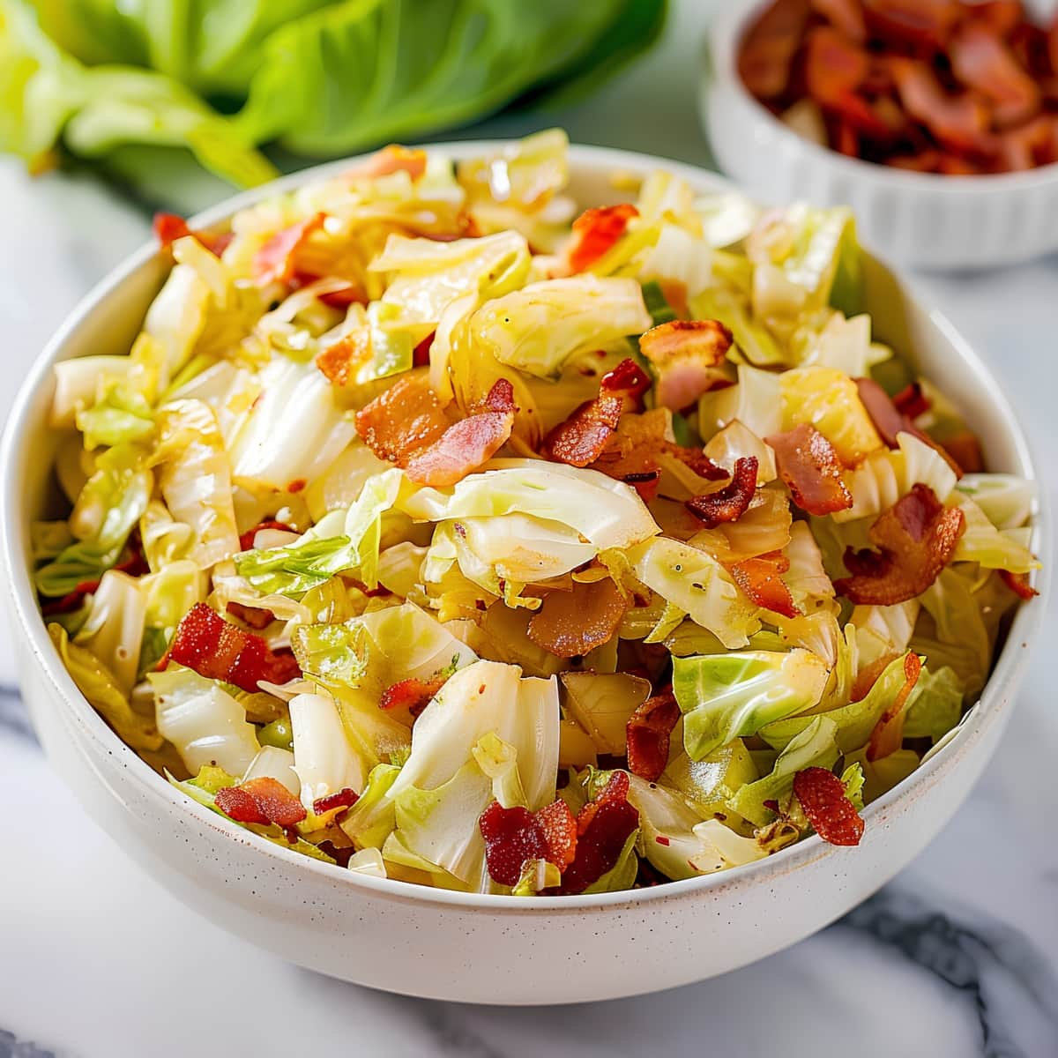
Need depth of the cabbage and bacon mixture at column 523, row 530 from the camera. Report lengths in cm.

41.0

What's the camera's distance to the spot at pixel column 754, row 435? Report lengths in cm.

43.9

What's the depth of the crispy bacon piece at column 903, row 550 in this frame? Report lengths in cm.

44.4

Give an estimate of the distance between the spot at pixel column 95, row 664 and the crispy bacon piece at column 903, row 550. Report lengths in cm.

17.2

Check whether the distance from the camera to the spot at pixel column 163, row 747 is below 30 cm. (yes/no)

no

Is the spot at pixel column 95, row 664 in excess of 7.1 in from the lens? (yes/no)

yes

